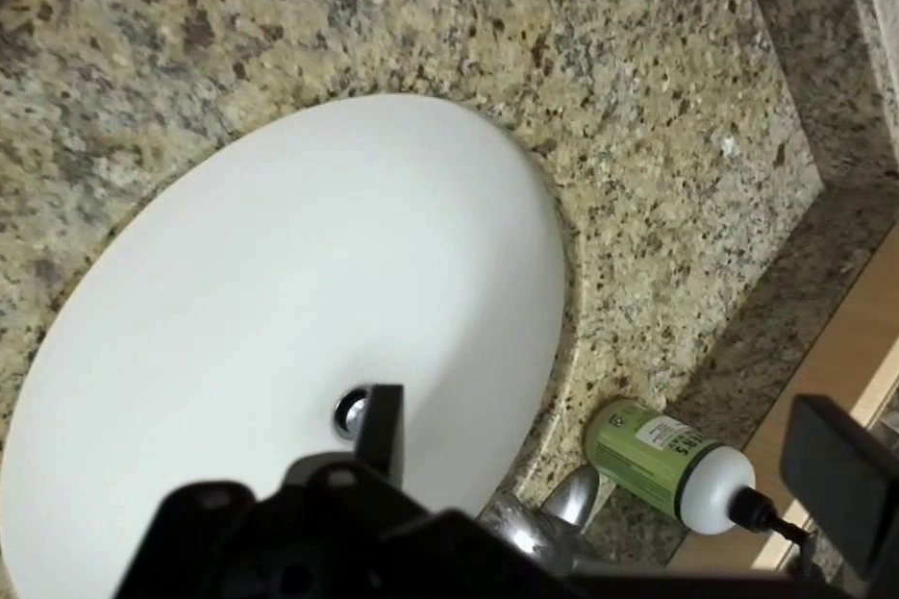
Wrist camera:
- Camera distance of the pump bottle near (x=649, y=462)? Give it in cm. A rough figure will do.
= 54
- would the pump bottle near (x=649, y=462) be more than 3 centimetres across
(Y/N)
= Y
